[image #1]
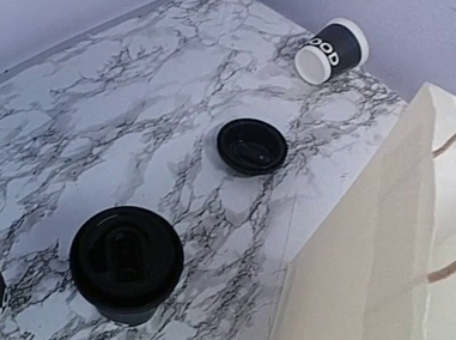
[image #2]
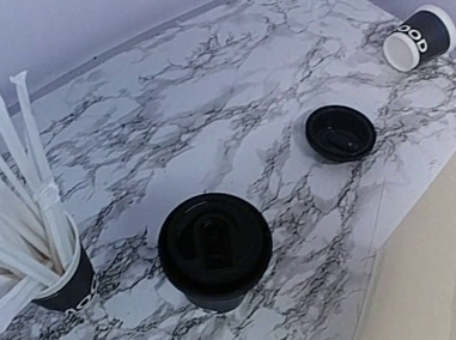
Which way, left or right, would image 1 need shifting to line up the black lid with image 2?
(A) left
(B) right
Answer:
B
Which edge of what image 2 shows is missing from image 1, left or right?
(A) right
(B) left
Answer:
B
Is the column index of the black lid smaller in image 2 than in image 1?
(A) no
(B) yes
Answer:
A
